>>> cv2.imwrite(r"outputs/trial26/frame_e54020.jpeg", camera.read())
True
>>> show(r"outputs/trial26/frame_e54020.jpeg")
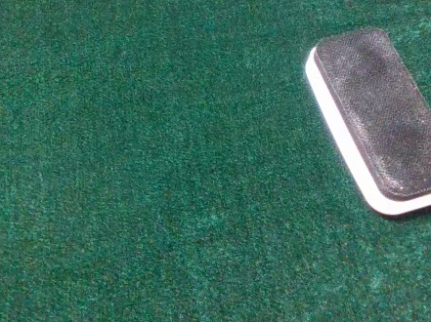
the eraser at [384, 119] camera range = 38.0 cm
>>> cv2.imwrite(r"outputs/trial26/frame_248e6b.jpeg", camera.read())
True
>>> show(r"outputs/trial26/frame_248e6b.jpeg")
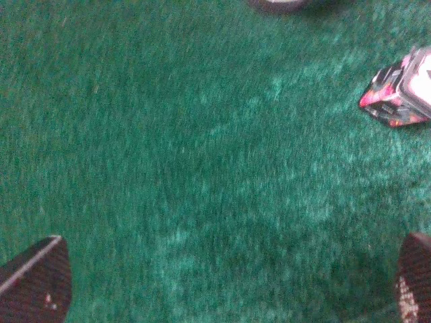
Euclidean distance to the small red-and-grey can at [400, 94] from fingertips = 25.7 cm
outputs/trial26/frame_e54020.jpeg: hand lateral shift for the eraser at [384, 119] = Right: 11.3 cm
